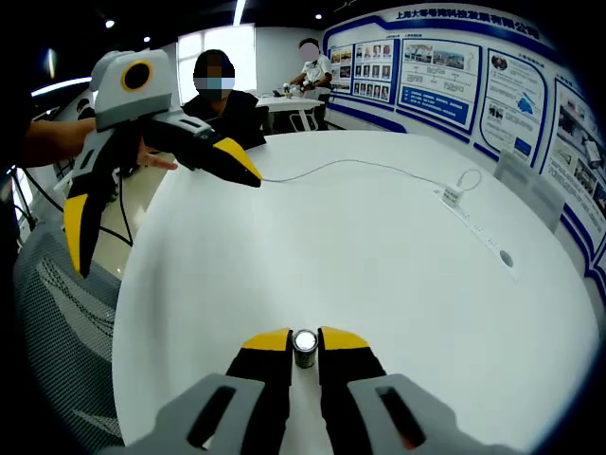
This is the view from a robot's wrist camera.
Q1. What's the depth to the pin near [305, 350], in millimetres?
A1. 102 mm

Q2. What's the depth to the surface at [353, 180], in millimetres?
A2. 376 mm

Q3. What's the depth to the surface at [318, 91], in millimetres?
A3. 2003 mm

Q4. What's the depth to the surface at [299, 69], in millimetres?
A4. 3277 mm

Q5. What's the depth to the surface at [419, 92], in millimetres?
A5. 1669 mm

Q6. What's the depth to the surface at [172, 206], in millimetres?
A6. 311 mm

